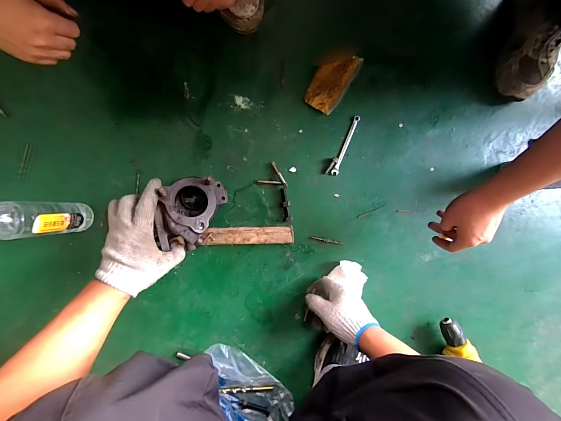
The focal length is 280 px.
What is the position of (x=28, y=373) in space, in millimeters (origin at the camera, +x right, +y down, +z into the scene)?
(-268, 173, 293)

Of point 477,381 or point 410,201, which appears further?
point 410,201

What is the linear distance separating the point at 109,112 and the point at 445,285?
31.02 inches

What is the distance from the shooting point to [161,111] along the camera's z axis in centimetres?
56.0

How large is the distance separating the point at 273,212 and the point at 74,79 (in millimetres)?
470

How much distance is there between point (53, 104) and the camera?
0.538m

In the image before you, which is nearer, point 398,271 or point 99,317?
point 99,317

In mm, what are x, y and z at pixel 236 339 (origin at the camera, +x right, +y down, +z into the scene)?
(-90, 263, 563)

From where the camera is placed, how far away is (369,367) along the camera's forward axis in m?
0.338

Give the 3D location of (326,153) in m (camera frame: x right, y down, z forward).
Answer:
(0.095, -0.118, 0.566)

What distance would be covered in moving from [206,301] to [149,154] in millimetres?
316

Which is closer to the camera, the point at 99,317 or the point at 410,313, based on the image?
the point at 99,317

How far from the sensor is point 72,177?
20.88 inches

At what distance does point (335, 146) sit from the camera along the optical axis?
0.568m

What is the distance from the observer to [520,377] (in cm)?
60.4

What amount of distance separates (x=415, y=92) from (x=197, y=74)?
45.6 cm

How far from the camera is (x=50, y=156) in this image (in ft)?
1.752

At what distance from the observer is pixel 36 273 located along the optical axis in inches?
21.29

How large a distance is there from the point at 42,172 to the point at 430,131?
0.785 meters

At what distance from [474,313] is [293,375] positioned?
41.4 centimetres

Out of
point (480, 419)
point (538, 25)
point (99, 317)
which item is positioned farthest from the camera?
point (538, 25)

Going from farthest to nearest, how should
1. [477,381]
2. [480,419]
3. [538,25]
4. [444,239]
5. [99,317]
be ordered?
[538,25] > [444,239] > [99,317] > [477,381] > [480,419]

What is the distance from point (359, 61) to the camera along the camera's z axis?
560 mm
